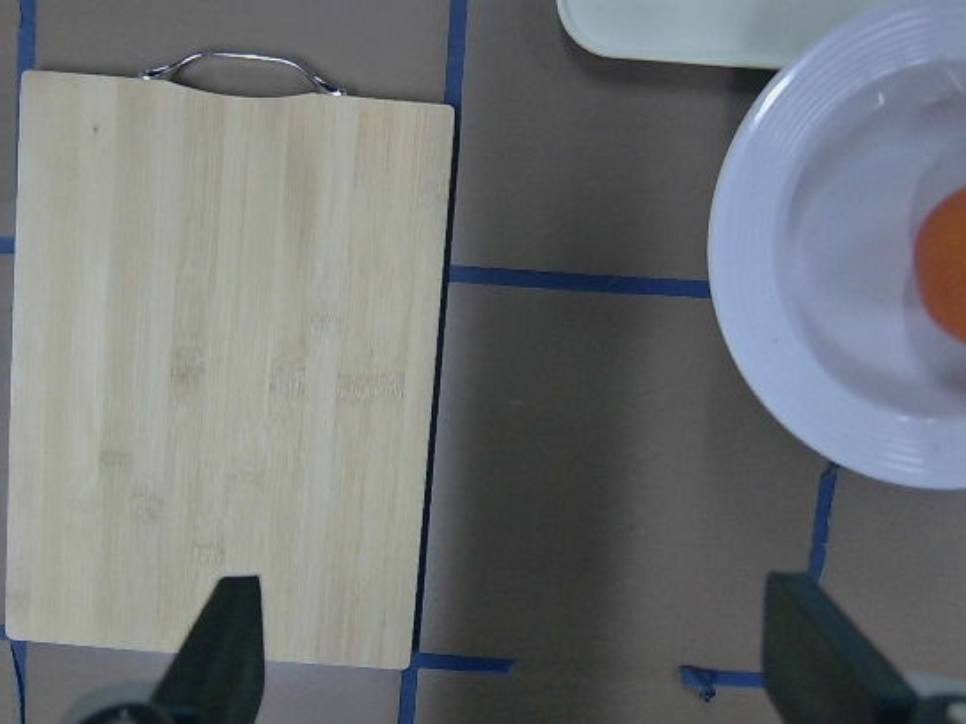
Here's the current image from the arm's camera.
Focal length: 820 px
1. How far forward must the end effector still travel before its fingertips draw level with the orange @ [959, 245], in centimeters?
Roughly 26.5 centimeters
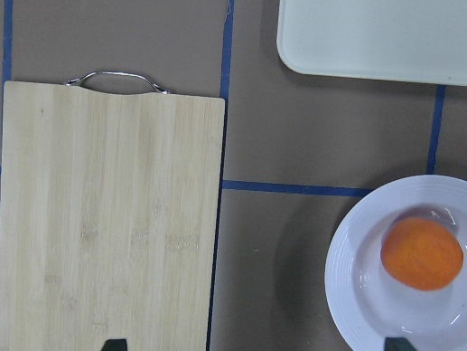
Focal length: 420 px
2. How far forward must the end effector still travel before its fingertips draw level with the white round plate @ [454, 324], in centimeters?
Roughly 32.2 centimeters
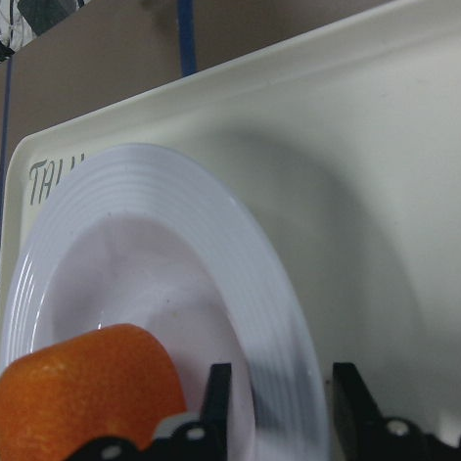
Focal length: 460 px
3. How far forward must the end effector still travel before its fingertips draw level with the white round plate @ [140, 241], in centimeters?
Roughly 5.1 centimeters
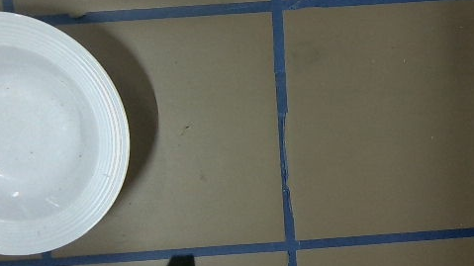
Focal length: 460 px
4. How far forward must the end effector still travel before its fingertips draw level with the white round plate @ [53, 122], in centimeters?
Roughly 27.6 centimeters
